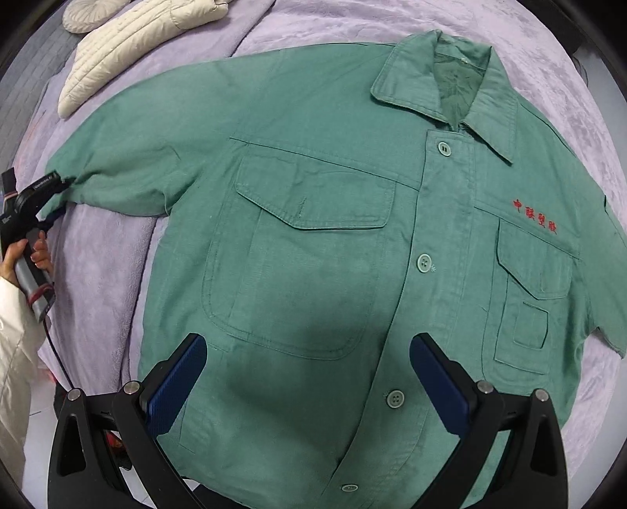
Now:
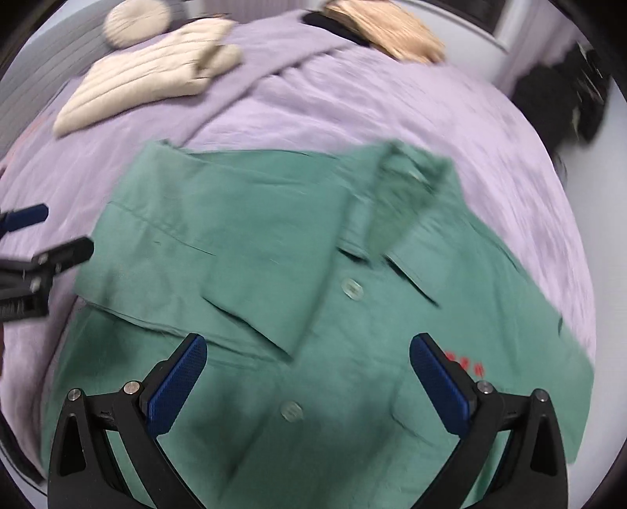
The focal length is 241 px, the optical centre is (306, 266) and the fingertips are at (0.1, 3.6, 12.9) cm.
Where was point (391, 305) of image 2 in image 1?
[476, 162]
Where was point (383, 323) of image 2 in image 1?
[474, 178]
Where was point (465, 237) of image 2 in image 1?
[518, 112]
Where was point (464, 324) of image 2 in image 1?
[533, 184]
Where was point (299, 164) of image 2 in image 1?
[361, 52]
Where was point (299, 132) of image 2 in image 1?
[345, 29]
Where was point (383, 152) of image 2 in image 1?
[433, 38]
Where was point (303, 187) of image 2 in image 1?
[372, 69]
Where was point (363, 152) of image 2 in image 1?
[415, 38]
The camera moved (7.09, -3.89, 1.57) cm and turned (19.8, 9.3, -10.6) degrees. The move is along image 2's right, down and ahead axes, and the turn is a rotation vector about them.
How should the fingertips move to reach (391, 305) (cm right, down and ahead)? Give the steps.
In image 1: (476, 162)
Lens distortion: too large to triangulate
Depth ≈ 21.2 cm
Right of the camera ≈ 7.9 cm
Down from the camera ≈ 3.6 cm
Offset = (right, down, depth) − fingertips = (7.9, 3.6, 21.2) − (0.1, 3.6, 12.9) = (7.8, 0.0, 8.3) cm
Between the fingers? no
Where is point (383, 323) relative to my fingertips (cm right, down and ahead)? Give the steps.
In image 1: (474, 178)
Lens distortion: too large to triangulate
Depth ≈ 20.4 cm
Right of the camera ≈ 6.8 cm
Down from the camera ≈ 5.1 cm
Offset = (right, down, depth) − fingertips = (6.8, 5.1, 20.4) − (0.1, 3.6, 12.9) = (6.7, 1.5, 7.5) cm
Between the fingers? no
